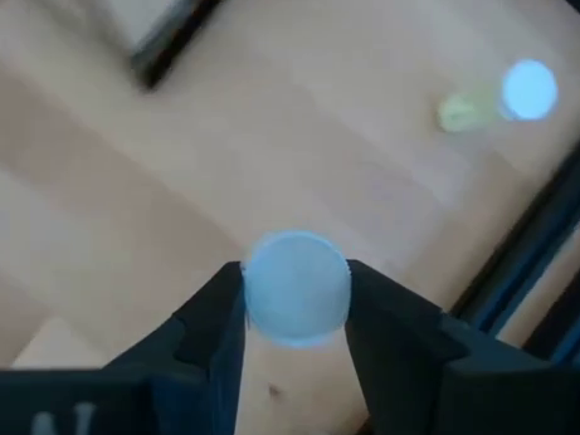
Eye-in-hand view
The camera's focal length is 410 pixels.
* **the small yellowish medicine bottle seen at (526, 92) to pixel (160, 332) straight line:** 7.7 in.
* **pixel (547, 131) to pixel (150, 131) straight line:** 9.4 in.
* **pixel (344, 292) to pixel (307, 92) straight line:** 6.5 in.
* **pixel (537, 189) to pixel (376, 108) straight line:** 4.5 in.
* **more distant of the small yellowish medicine bottle seen at (526, 92) / pixel (344, 292):** The small yellowish medicine bottle seen at (526, 92).
* **lens-to-pixel (150, 131) distance:** 8.6 in.
